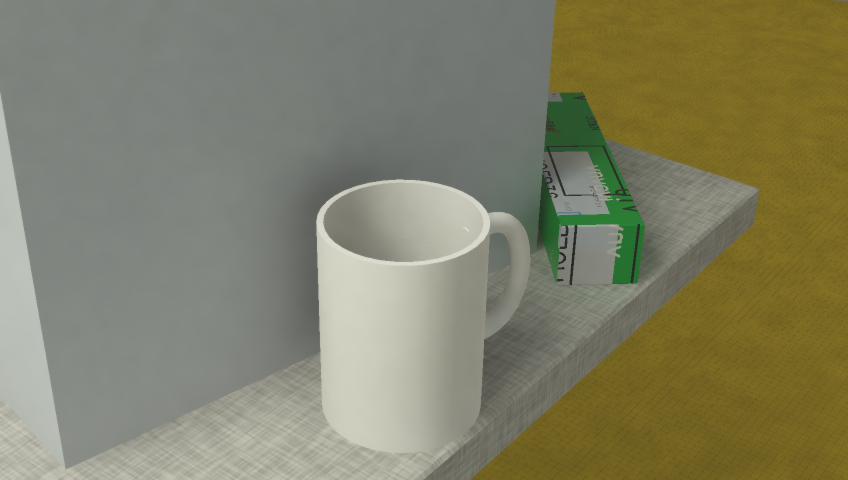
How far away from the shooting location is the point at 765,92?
2639 millimetres

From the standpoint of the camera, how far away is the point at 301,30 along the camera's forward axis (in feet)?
1.745

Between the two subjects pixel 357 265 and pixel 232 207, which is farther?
pixel 232 207

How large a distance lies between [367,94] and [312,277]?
95 mm

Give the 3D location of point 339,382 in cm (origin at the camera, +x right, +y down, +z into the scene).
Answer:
(-3.9, 6.5, 55.2)

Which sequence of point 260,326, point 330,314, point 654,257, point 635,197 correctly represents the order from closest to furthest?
point 330,314
point 260,326
point 654,257
point 635,197

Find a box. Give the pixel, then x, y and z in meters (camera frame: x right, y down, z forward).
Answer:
(585,201), at (0.092, -0.022, 0.687)

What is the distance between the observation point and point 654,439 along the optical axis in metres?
1.625

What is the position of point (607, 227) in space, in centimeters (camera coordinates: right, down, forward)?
(10.1, -0.7, 66.5)

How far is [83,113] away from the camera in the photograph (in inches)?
18.77

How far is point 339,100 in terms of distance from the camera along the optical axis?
0.563 metres

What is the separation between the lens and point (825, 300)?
1927 mm

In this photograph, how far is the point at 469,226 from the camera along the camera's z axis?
56.2cm

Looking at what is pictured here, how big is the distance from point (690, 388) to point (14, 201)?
4.517 feet

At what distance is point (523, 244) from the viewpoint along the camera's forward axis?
0.586m

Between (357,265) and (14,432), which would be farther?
(14,432)

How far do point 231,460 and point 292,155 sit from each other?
0.466ft

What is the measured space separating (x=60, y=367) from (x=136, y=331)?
0.037 m
